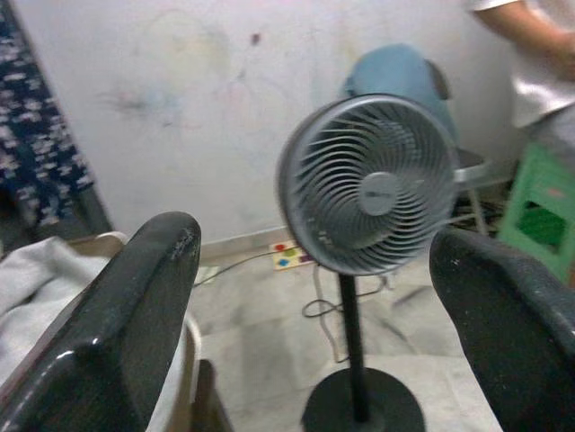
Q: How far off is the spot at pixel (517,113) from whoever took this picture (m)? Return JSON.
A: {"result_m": 0.902}
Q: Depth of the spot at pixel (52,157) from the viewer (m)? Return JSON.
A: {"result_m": 1.043}
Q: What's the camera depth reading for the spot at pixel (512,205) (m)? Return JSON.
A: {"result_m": 1.099}
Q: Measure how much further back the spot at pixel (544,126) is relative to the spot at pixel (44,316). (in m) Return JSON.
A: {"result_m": 0.561}
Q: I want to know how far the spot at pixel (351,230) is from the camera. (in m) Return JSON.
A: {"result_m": 0.525}
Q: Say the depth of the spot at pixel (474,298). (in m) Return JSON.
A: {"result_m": 0.082}
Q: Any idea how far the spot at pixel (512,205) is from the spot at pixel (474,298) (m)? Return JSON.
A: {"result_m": 1.195}
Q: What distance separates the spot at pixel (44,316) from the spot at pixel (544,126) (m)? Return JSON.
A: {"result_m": 0.997}
